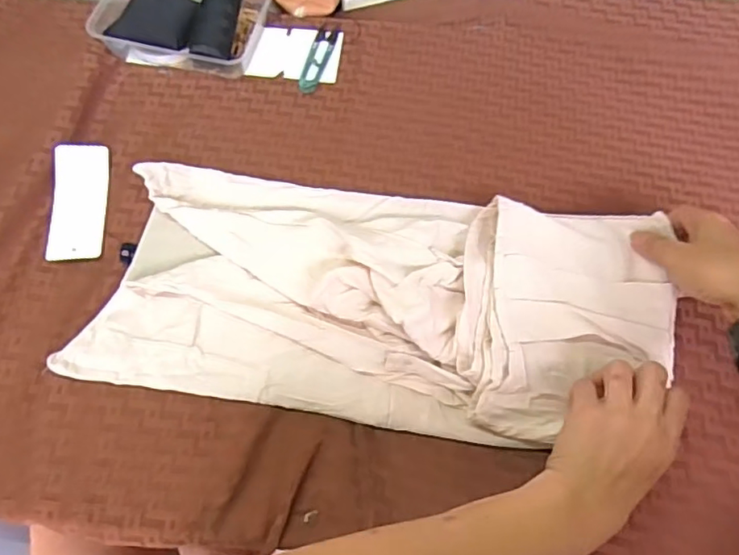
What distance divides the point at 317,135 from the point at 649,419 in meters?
0.396

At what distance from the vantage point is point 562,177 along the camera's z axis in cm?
54.7

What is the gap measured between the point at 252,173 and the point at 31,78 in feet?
0.915

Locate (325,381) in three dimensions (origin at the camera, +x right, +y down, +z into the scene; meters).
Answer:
(-0.035, 0.084, 0.442)

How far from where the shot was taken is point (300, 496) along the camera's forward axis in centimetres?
41.8

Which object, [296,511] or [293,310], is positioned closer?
[296,511]

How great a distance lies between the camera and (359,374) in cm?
44.6

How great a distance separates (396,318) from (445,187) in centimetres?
17.1

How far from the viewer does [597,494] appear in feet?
1.157

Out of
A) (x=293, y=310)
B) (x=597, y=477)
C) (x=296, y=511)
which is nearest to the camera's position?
(x=597, y=477)

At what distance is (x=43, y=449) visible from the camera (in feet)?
1.394

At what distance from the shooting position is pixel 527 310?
0.448 metres

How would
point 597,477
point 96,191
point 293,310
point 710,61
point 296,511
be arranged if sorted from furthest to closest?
1. point 710,61
2. point 96,191
3. point 293,310
4. point 296,511
5. point 597,477

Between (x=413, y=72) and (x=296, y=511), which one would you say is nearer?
(x=296, y=511)

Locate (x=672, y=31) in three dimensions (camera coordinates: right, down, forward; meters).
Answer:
(0.334, -0.270, 0.605)

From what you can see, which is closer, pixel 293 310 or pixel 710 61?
pixel 293 310

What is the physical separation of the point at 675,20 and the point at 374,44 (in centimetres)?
33.5

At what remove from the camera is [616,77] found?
1.971ft

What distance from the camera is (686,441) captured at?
17.41 inches

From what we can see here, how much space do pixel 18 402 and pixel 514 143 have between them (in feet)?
1.656

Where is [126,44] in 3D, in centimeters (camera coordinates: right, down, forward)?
(-26.4, -25.2, 59.6)

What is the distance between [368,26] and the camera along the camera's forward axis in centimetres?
62.3

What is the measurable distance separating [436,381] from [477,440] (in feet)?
0.180
